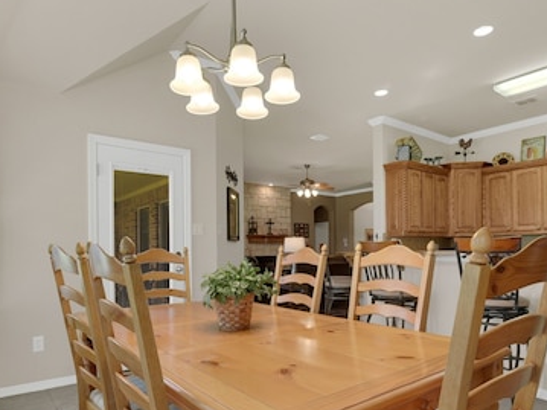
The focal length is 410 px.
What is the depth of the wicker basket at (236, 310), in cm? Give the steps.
Edges: (212, 304), (254, 304)
Physical size ≈ 17.1 cm
Apparent size = 254 - 212 = 42 px
Distance = focal length * physical size / apparent size = 410 * 17.1 / 42 = 166.9 cm
